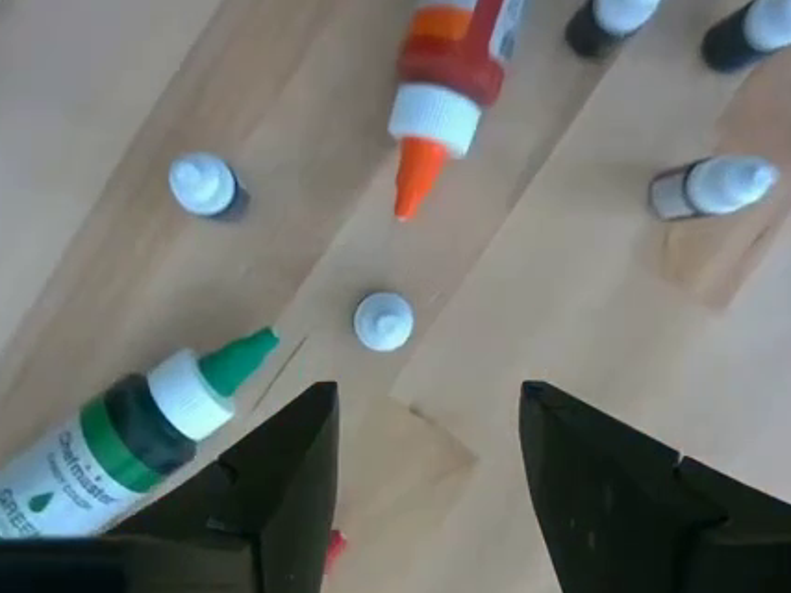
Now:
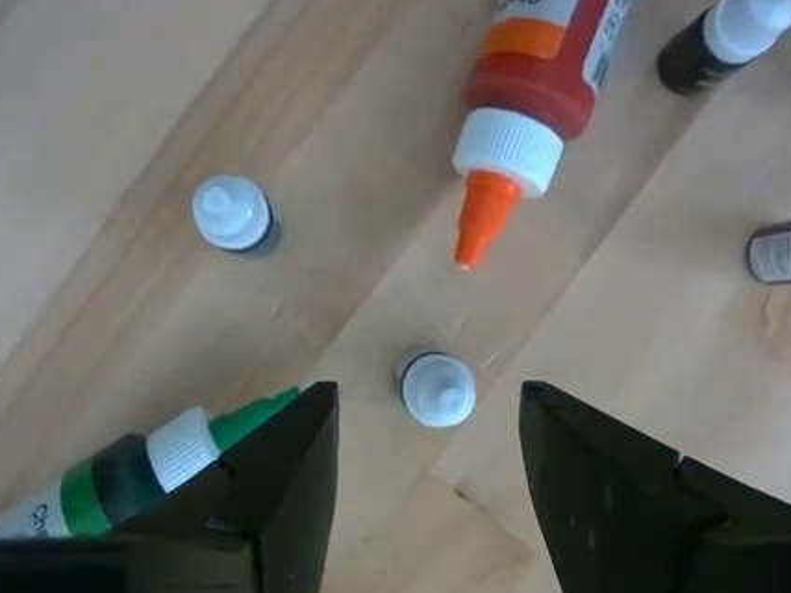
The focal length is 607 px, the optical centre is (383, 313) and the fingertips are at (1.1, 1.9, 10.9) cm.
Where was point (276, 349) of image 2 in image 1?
[250, 297]
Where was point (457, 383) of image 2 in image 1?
[395, 312]
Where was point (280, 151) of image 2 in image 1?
[244, 128]
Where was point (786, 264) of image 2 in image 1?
[676, 203]
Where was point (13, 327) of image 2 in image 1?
[27, 290]
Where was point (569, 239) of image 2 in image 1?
[496, 190]
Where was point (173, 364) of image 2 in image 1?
[164, 314]
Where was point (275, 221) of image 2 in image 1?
[241, 189]
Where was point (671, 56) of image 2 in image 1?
[575, 28]
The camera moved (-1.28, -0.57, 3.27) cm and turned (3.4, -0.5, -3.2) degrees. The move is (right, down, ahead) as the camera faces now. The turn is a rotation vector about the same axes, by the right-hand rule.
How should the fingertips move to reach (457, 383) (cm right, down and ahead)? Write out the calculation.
In image 1: (395, 312)
Lens distortion: small
With the camera's turn undone = (395, 312) rotated by (-3.4, 0.5, 3.2) degrees = (399, 349)
Shift in x = 399 - 457 = -58 px
Pixels from centre = 399 - 383 = 16 px
Depth = (focal length * move right - pixels from centre * move ahead) / shift = (607 * (-1.28) - 16 * 3.27) / (-58) = (-776.96 - 52.32) / (-58) = -829.28 / (-58) = 14.3 cm
Right of the camera = (x - centre x) * depth / focal length = (457 - 383) * 14.3 / 607 = 1.7 cm
Down from the camera = (y - centre y) * depth / focal length = (383 - 313) * 14.3 / 607 = 1.6 cm
Offset = (right, down, depth) - fingertips = (1.7, 1.6, 14.3) - (1.1, 1.9, 10.9) = (0.6, -0.3, 3.4) cm
Is that point where the fingertips would close? no
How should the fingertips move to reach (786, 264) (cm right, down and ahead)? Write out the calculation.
In image 1: (676, 203)
Lens distortion: small
With the camera's turn undone = (676, 203) rotated by (-3.4, 0.5, 3.2) degrees = (685, 256)
Shift in x = 685 - 786 = -101 px
Pixels from centre = 685 - 383 = 302 px
Depth = (focal length * move right - pixels from centre * move ahead) / shift = (607 * (-1.28) - 302 * 3.27) / (-101) = (-776.96 - 987.54) / (-101) = -1764.5 / (-101) = 17.5 cm
Right of the camera = (x - centre x) * depth / focal length = (786 - 383) * 17.5 / 607 = 11.6 cm
Down from the camera = (y - centre y) * depth / focal length = (264 - 313) * 17.5 / 607 = -1.4 cm
Offset = (right, down, depth) - fingertips = (11.6, -1.4, 17.5) - (1.1, 1.9, 10.9) = (10.5, -3.3, 6.6) cm
Is that point where the fingertips would close? no
